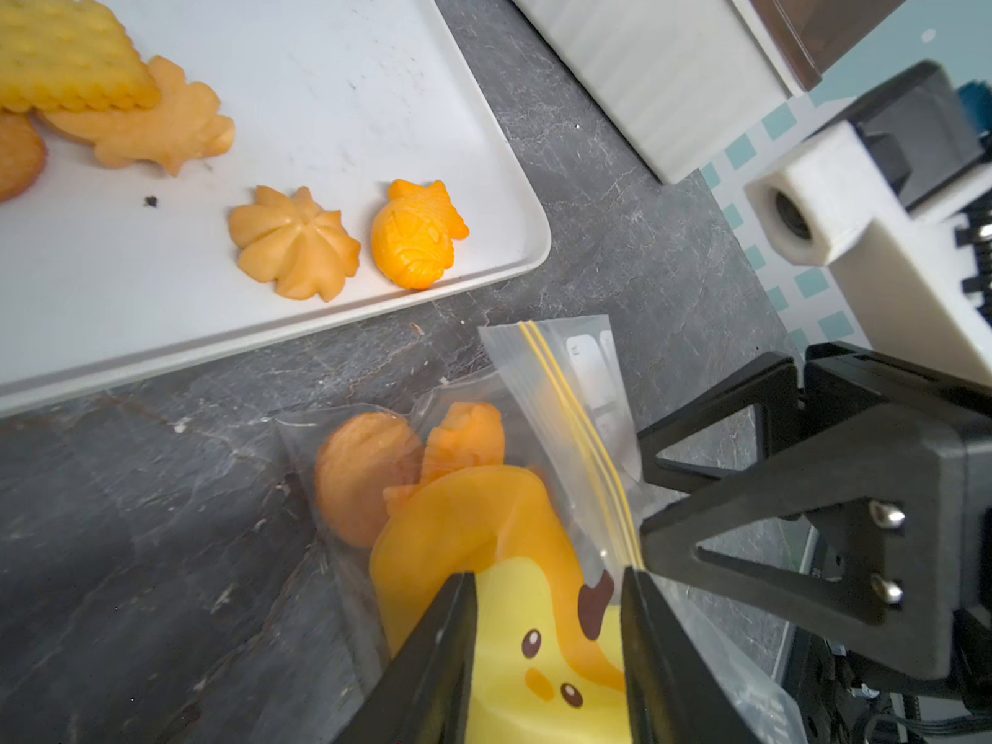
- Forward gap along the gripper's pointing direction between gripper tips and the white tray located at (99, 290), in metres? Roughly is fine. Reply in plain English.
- The remaining forward travel before the fingers are even with the white tray located at (99, 290) is 0.05 m.
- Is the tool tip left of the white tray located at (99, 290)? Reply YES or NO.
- NO
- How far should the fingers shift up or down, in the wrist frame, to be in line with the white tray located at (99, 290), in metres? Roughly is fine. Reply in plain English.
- In the eye-in-hand camera, the up/down gap between the gripper's aim and the white tray located at (99, 290) is 0.05 m up.
